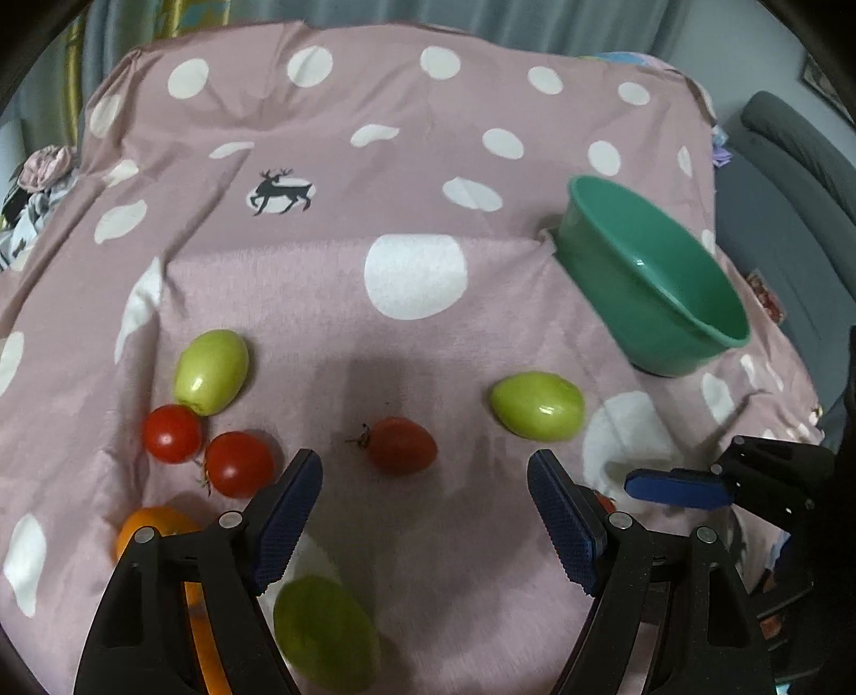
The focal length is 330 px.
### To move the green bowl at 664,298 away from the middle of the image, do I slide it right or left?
Right.

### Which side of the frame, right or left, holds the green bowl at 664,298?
Right.

